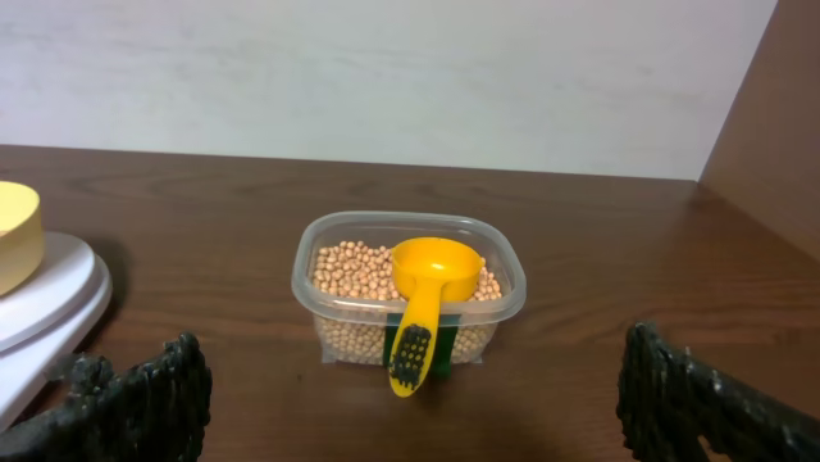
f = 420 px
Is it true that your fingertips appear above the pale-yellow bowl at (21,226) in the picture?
No.
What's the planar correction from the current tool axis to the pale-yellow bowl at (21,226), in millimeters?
251 millimeters left / 38 millimeters down.
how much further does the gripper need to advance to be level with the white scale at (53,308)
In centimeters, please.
15.5 centimeters.
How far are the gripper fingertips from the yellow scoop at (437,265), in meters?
0.215 meters.
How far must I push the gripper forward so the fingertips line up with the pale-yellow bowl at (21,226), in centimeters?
17.0 centimeters.
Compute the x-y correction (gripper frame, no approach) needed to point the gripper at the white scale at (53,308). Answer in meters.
0.237 meters left / 0.092 meters down.
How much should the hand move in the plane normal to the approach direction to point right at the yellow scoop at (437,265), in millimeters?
22 millimeters right / 81 millimeters down.
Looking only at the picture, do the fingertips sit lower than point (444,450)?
No.
